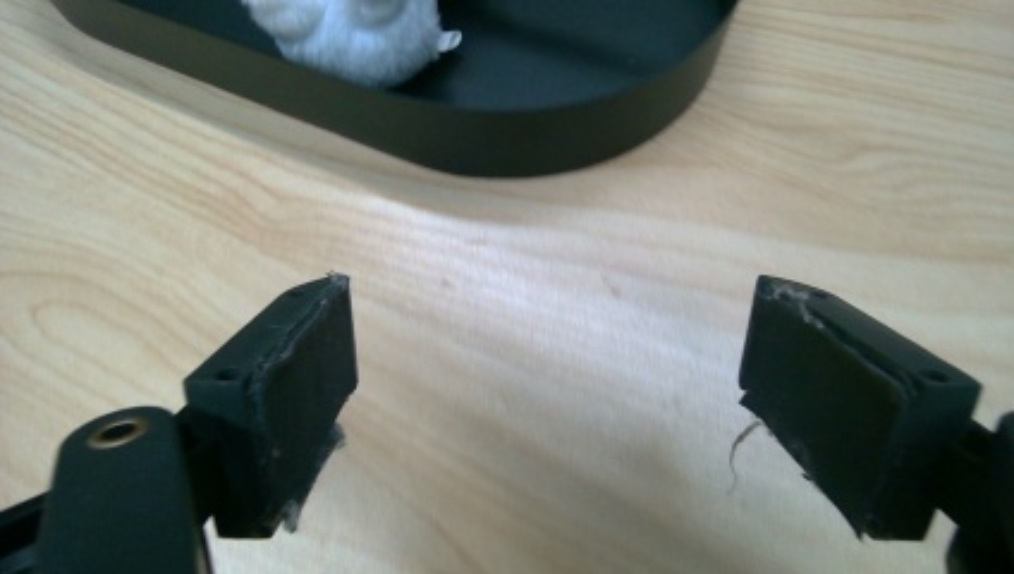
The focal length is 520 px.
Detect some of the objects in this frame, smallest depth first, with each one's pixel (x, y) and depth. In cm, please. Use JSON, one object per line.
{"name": "white plush toy", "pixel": [359, 41], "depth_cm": 15.2}
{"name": "black tray", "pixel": [532, 87], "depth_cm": 17.9}

